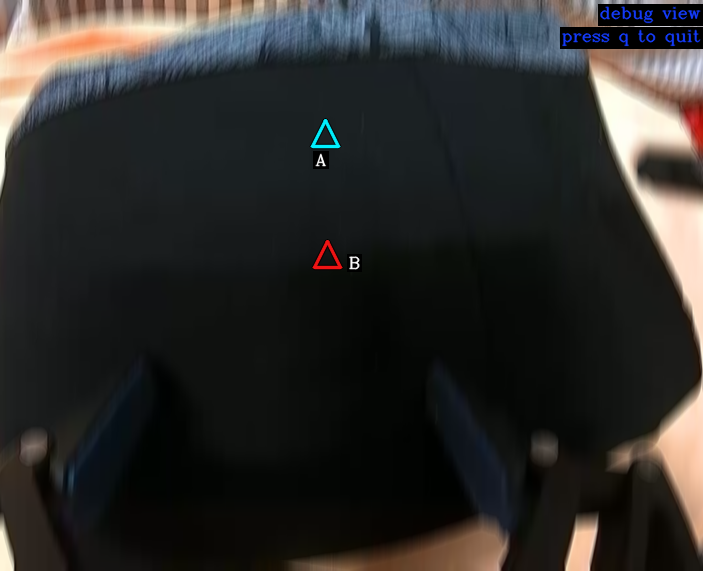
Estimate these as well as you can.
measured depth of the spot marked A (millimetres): 122
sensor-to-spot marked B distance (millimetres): 114
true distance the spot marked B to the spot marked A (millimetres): 40
